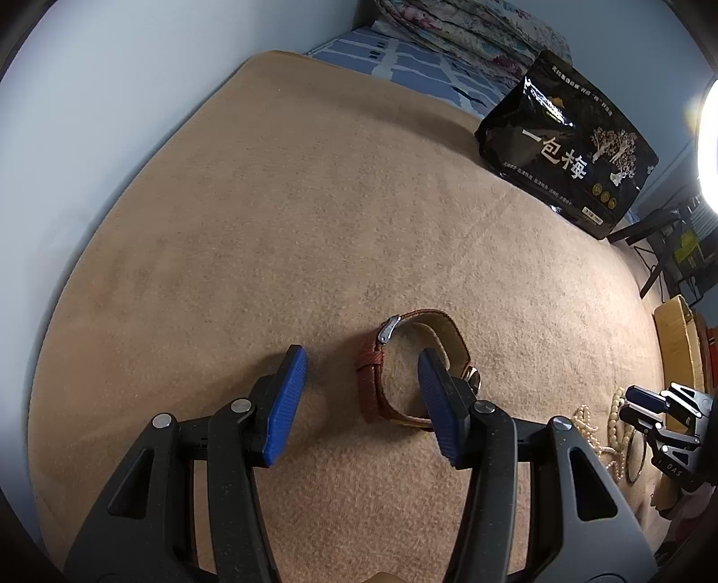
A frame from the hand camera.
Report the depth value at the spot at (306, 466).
10.0 centimeters

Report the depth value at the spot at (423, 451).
11.5 centimeters

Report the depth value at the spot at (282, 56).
25.6 centimeters

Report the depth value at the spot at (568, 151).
21.9 centimeters

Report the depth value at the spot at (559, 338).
17.2 centimeters

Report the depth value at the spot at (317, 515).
8.9 centimeters

